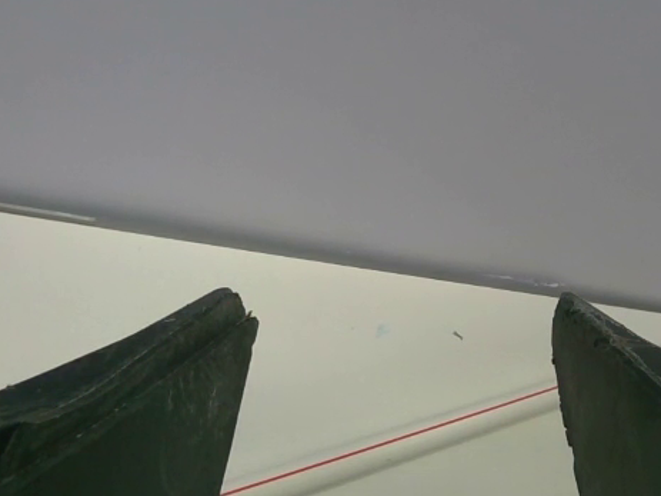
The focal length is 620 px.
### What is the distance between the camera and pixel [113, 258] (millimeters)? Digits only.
570

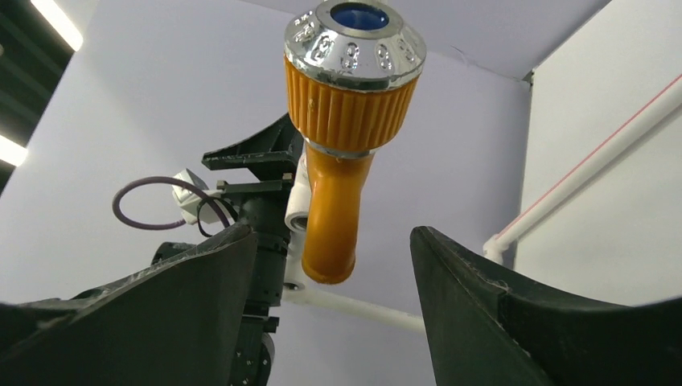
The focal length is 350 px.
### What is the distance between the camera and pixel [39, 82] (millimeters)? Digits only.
1806

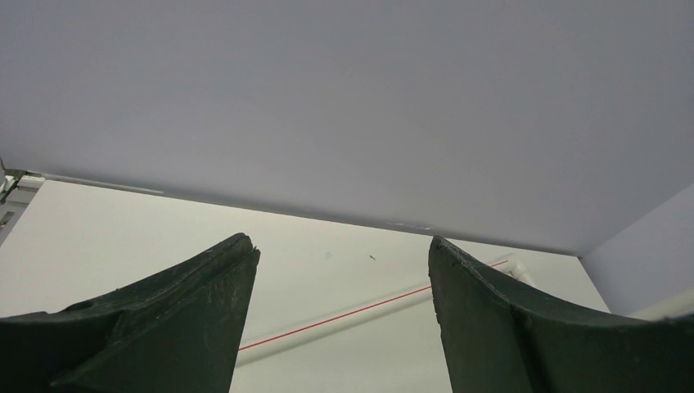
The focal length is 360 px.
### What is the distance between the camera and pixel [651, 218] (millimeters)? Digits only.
779

